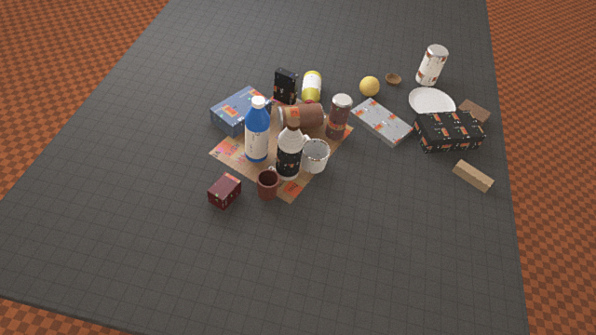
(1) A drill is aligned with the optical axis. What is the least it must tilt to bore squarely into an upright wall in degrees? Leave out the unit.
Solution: 51
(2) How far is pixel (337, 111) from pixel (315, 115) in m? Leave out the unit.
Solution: 0.085
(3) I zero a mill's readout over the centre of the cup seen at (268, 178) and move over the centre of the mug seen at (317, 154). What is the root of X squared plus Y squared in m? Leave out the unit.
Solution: 0.156
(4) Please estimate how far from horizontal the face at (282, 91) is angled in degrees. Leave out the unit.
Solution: 90
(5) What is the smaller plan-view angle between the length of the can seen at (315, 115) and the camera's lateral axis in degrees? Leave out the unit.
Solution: 13
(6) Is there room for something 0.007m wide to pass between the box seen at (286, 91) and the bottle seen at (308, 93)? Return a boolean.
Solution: true
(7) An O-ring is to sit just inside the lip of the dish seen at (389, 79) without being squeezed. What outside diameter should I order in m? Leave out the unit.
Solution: 0.046
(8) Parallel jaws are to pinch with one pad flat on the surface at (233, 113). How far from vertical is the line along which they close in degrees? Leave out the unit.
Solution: 0
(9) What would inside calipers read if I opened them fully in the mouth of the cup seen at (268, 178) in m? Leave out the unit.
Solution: 0.046
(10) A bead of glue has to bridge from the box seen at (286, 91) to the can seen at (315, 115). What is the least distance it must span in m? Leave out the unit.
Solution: 0.040
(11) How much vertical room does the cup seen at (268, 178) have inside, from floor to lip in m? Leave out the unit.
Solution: 0.055
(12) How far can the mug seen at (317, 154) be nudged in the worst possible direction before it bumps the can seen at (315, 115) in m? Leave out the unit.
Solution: 0.045
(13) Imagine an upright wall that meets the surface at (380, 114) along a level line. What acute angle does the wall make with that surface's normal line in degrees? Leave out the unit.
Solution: 0
